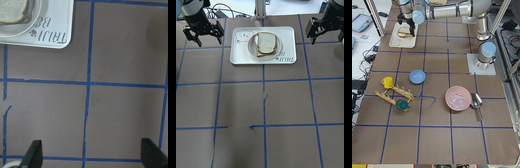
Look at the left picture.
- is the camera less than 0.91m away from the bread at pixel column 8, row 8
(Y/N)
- Y
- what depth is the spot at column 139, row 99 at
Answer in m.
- ~0.501m
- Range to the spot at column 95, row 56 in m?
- ~0.479m
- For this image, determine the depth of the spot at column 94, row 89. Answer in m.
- ~0.489m
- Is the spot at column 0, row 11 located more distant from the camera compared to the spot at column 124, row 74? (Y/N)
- N
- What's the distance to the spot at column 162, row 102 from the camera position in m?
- ~0.507m
